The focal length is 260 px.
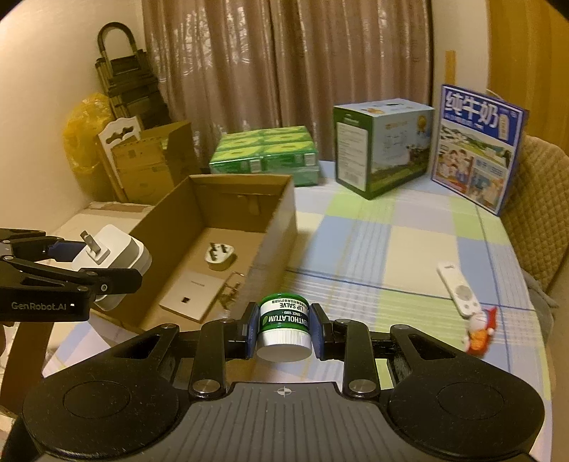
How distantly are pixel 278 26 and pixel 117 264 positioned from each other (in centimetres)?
151.5

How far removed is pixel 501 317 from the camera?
312mm

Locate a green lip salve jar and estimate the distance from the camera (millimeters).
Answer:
(283, 320), 123 millimeters

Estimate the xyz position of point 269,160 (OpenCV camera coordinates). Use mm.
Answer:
(-36, -202, 611)

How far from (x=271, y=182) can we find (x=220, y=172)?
22.4 centimetres

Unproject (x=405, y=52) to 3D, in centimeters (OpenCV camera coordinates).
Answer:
(65.5, -104.6, 104.4)

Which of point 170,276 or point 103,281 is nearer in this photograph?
point 103,281

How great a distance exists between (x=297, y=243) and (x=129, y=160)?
113.9 cm

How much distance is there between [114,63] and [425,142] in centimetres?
192.0

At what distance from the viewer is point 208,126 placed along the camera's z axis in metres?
1.705

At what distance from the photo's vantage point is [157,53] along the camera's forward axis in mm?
1429

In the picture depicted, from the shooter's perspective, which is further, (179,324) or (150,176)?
(150,176)

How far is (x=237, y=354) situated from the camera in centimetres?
9.3

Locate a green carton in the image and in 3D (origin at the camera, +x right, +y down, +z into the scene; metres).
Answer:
(380, 141), at (0.206, -0.222, 0.514)

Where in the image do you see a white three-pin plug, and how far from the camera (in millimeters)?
(219, 256), 460 millimeters

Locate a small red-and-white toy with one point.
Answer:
(478, 330)

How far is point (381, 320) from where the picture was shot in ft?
1.164

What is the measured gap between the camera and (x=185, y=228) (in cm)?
49.7

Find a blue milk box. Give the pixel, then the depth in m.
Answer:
(477, 145), 0.477 m

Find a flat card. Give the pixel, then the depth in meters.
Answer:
(193, 293), 0.411 meters

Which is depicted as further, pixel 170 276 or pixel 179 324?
pixel 170 276

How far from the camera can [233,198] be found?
0.495 meters

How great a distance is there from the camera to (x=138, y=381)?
5.3cm
